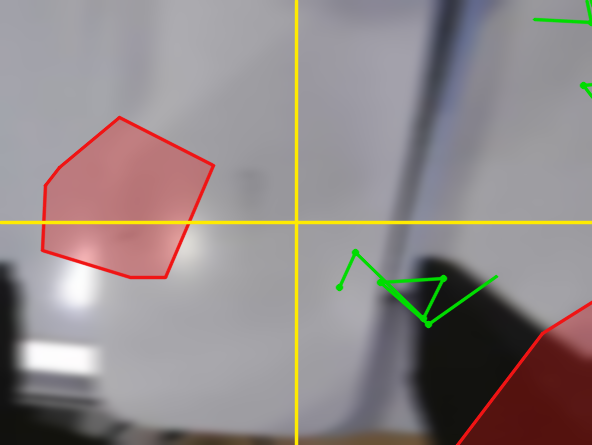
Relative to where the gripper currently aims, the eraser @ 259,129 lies 1 cm to the right and 2 cm up.
